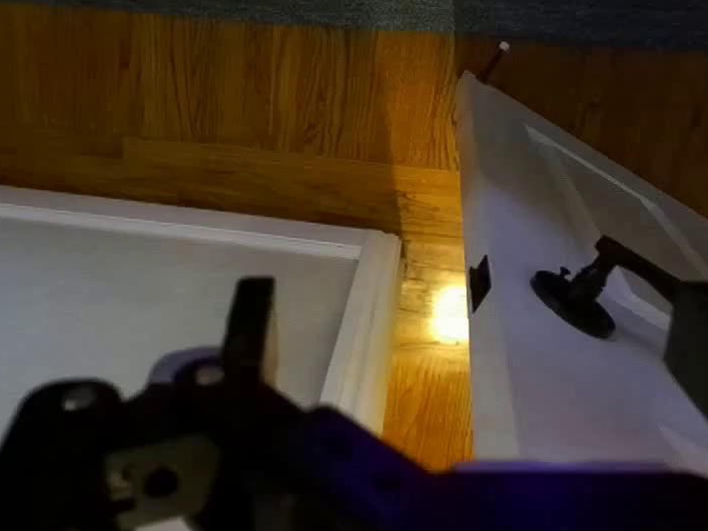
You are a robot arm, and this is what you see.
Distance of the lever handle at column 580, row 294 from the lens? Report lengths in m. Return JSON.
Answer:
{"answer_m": 0.517}
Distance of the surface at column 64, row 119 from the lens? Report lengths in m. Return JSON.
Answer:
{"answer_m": 1.564}
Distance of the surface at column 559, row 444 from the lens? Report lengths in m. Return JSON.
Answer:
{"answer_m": 0.348}
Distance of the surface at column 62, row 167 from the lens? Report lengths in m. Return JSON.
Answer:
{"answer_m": 1.610}
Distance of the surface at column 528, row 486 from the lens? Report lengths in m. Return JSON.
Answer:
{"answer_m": 0.096}
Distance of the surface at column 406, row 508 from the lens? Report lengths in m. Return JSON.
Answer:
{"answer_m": 0.081}
